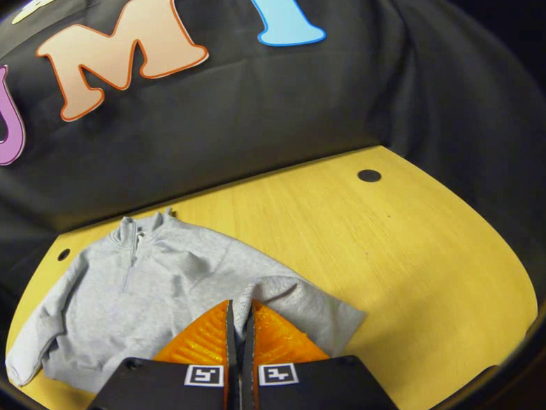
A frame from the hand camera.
closer to camera: the point at (313, 193) or the grey zip-neck sweatshirt near (142, 287)? -> The grey zip-neck sweatshirt near (142, 287)
What is the depth separation between the yellow wooden table near (408, 260) and the point at (327, 229), the farther of the two? -> 9.4 centimetres
What distance is the point at (317, 370) from the camera at? -> 6.6 centimetres
The point at (260, 213) — depth? -> 45.2 centimetres
What depth does the camera see the point at (267, 257) at? -> 33.2 centimetres
What is the depth value of the point at (425, 222)? -> 33.4 centimetres
Depth estimate for the point at (262, 83), please. -> 44.7 centimetres
What's the 3D distance the grey zip-neck sweatshirt near (142, 287) to the point at (317, 370)? -> 34.3 centimetres
